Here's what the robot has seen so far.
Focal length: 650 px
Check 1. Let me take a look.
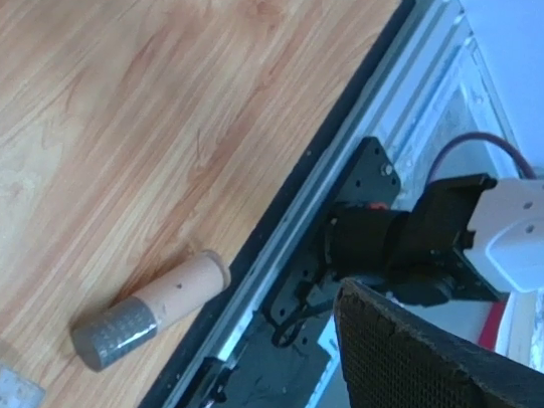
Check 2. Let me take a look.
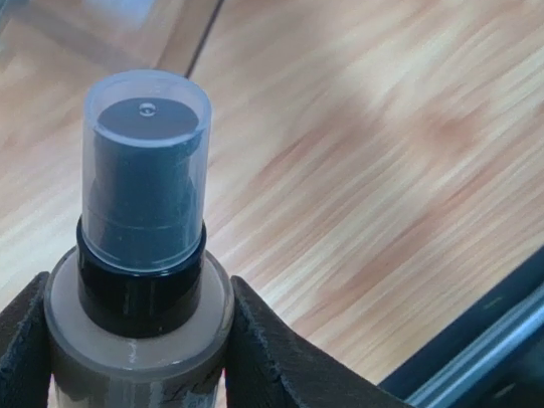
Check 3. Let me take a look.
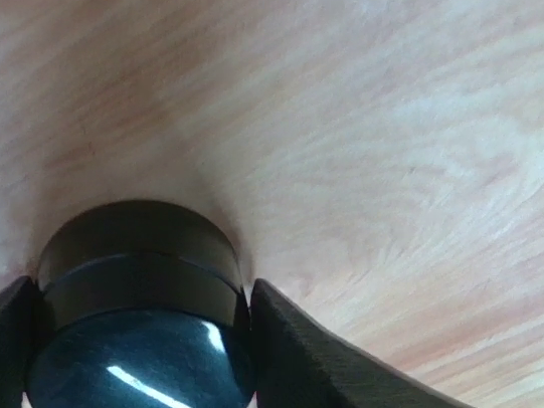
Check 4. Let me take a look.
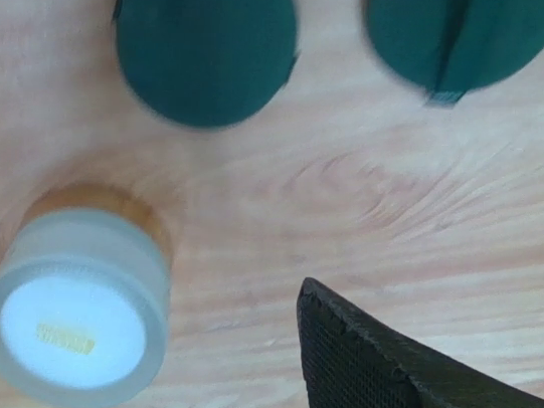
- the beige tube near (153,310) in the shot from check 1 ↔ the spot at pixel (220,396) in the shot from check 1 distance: 0.121 metres
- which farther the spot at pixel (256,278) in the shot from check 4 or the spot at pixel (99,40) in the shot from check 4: the spot at pixel (256,278) in the shot from check 4
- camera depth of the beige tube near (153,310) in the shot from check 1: 0.409 metres
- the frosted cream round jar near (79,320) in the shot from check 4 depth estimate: 0.180 metres
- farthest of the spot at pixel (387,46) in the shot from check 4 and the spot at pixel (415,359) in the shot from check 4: the spot at pixel (387,46) in the shot from check 4
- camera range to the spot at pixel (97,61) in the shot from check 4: 0.193 metres
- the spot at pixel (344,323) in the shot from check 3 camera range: 0.169 metres
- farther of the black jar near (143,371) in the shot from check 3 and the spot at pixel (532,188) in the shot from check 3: the spot at pixel (532,188) in the shot from check 3
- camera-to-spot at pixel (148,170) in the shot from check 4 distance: 0.211 metres
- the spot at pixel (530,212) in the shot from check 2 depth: 0.505 metres
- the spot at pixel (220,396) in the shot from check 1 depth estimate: 0.494 metres
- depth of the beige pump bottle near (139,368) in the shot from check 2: 0.111 metres
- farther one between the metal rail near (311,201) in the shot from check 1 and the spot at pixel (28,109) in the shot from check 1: the metal rail near (311,201) in the shot from check 1
